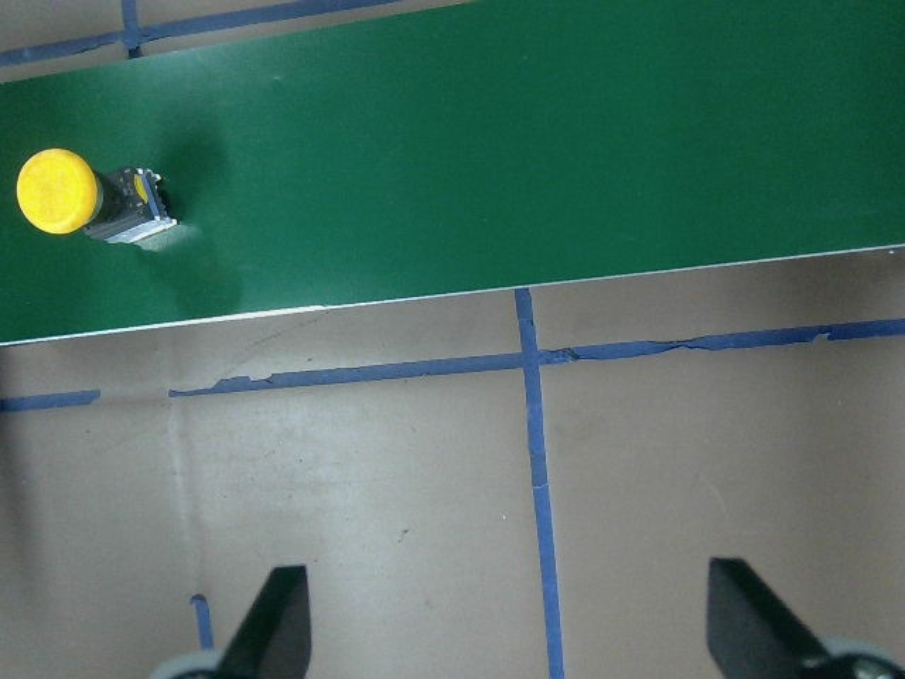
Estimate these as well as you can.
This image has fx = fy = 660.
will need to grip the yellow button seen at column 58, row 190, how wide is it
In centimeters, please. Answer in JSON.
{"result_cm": 3.7}
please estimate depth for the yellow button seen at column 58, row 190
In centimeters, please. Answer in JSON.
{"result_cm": 30.0}
